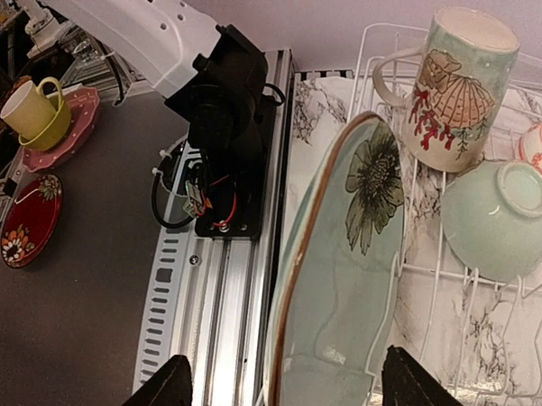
If a hook dragged the mug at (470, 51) horizontally until it reached the nearer side edge of the picture, would it move right or left?
A: left
B: right
Answer: B
If I nudge the mug horizontally to increase its separation from the gripper, does it move right or left?
A: left
B: right
Answer: B
